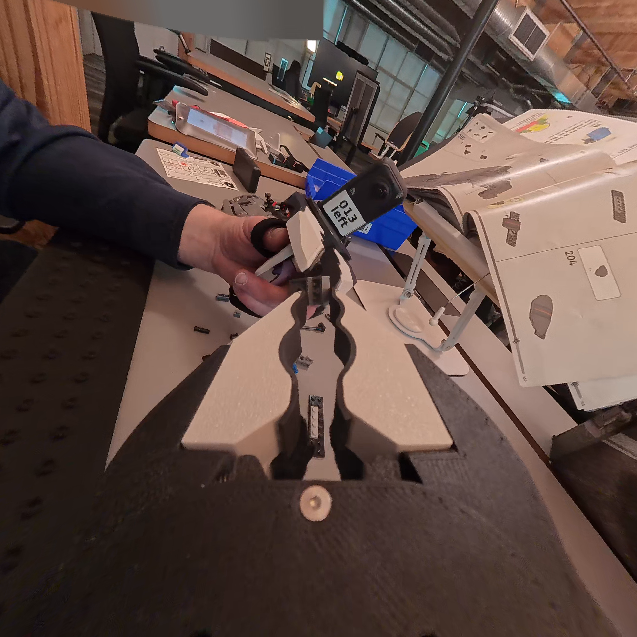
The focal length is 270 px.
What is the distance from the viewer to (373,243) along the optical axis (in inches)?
29.04

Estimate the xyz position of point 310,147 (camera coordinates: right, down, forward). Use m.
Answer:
(-0.039, -0.810, 1.268)

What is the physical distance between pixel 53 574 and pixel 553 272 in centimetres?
43.4

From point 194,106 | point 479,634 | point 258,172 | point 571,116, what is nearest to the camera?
point 479,634

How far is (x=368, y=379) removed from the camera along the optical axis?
0.265ft

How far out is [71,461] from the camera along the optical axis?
0.170 m

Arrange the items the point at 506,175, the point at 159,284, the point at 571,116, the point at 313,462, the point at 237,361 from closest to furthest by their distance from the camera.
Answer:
the point at 237,361 → the point at 313,462 → the point at 159,284 → the point at 506,175 → the point at 571,116

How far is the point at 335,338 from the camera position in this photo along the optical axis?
0.108 metres

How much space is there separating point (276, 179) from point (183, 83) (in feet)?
2.048

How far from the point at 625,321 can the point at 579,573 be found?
257 millimetres

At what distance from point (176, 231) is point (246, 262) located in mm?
90

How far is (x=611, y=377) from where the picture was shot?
25.2 centimetres

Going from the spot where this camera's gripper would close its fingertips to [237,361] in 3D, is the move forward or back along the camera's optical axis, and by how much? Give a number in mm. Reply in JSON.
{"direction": "back", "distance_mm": 66}

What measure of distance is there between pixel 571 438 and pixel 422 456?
1.571 ft

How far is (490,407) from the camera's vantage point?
41.1 cm

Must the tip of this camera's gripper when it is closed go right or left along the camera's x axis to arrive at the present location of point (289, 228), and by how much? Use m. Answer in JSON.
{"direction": "left", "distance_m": 0.020}

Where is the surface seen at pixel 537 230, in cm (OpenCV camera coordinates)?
(23.2, -9.3, 28.3)

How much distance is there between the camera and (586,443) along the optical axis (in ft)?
1.125

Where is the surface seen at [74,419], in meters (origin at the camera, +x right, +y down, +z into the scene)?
(-0.169, 0.070, 0.185)

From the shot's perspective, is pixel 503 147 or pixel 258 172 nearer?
pixel 503 147

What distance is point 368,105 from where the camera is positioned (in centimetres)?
153.2

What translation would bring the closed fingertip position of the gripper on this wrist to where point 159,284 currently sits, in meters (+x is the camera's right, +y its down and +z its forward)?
(-0.197, -0.027, 0.177)

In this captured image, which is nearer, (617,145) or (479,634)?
(479,634)

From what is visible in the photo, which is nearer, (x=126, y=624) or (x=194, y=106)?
(x=126, y=624)

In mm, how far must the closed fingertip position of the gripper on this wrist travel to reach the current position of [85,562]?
128

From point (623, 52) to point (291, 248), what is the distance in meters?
7.149

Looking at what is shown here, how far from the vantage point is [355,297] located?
493 mm
